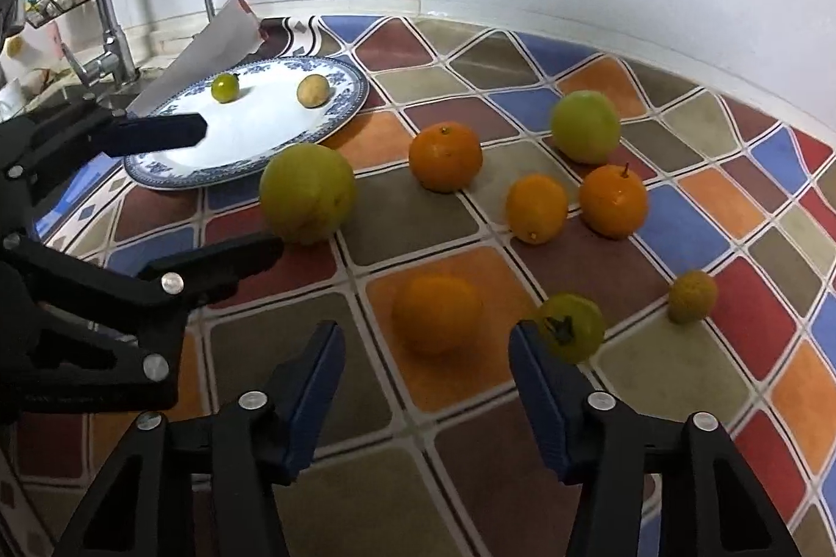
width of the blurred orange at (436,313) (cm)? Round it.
4 cm.
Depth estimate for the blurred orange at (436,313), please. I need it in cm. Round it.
14 cm.
